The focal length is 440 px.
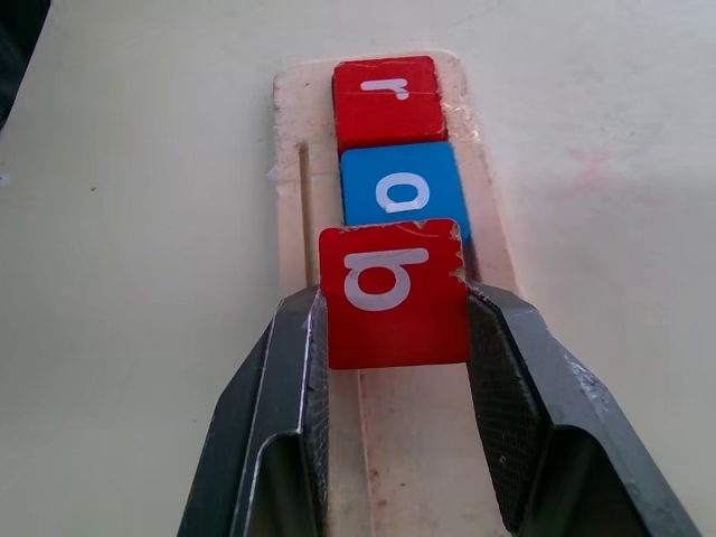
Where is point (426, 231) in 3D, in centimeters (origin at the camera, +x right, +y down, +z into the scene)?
(1.6, -0.8, 9.8)

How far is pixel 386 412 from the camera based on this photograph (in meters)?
0.10

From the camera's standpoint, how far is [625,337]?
11.0 cm

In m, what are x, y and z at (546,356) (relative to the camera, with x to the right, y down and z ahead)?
(0.029, 0.013, 0.066)

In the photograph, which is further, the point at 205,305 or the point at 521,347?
the point at 205,305

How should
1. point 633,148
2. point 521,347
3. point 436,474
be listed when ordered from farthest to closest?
point 633,148 → point 436,474 → point 521,347

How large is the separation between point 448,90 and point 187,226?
8.9 cm

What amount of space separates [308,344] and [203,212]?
0.07 meters

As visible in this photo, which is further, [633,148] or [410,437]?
[633,148]

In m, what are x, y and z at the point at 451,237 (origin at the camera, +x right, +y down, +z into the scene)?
(0.022, -0.007, 0.097)

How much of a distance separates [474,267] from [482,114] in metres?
0.06

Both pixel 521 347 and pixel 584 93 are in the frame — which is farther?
pixel 584 93

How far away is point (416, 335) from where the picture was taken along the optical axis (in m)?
0.09

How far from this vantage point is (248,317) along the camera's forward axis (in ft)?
0.38

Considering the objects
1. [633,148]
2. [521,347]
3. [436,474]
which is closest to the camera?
[521,347]

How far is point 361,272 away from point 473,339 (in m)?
0.03

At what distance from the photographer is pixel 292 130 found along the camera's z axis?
0.13 m

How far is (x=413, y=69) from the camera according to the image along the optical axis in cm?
13.5

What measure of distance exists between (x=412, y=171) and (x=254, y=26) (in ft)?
0.29

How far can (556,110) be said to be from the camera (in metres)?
0.14

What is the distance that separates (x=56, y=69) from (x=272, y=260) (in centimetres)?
11.1

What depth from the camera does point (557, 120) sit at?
0.457 ft

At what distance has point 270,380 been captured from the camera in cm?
6.5
